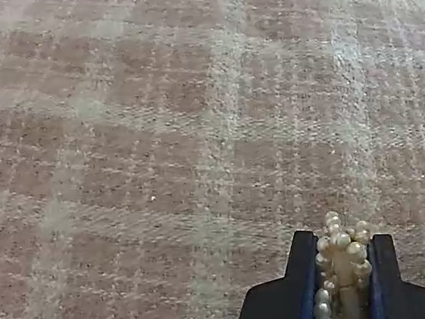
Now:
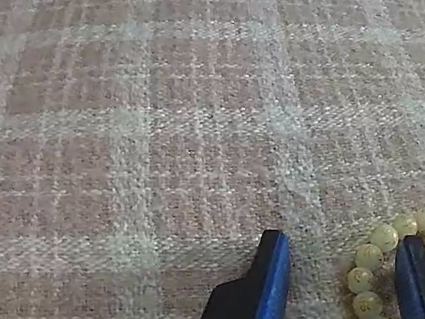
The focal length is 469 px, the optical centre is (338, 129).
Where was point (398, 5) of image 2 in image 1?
out of view
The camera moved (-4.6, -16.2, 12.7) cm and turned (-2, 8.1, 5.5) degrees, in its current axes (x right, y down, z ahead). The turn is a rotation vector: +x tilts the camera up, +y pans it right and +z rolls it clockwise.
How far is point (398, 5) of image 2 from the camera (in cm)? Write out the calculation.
Same point in image 1: out of view, so can't triangulate
Depth by eye ≈ 20.2 cm
